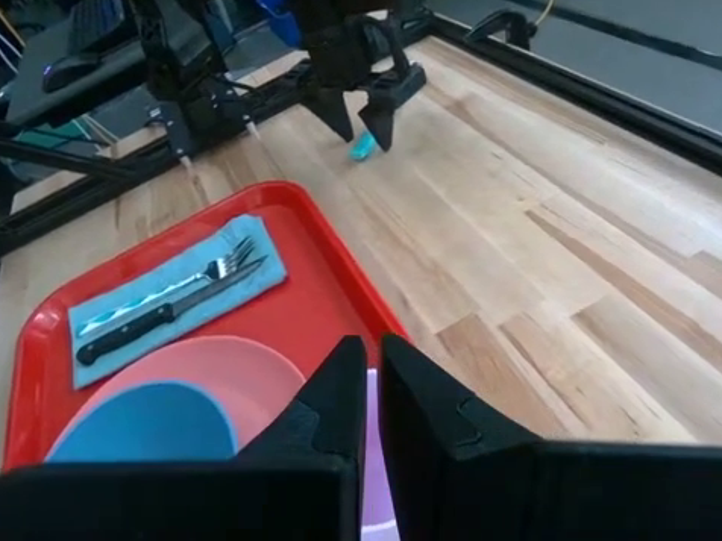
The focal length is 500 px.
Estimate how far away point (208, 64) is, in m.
0.685
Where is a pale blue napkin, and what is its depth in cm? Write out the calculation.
Location: (187, 262)
Edges: (73, 351), (272, 242)
Apparent size = sqrt((272 - 73)**2 + (351 - 242)**2) = 227 px
Physical size ~ 23.5 cm
Distance = focal length * physical size / apparent size = 500 * 23.5 / 227 = 51.8 cm
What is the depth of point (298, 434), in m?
0.063
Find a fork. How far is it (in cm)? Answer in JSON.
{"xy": [222, 267], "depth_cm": 51.8}
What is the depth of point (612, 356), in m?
0.340
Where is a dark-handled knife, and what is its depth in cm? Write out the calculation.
Location: (164, 314)
Edges: (76, 360), (263, 262)
Apparent size = sqrt((263 - 76)**2 + (360 - 262)**2) = 211 px
Physical size ~ 21.2 cm
Distance = focal length * physical size / apparent size = 500 * 21.2 / 211 = 50.2 cm
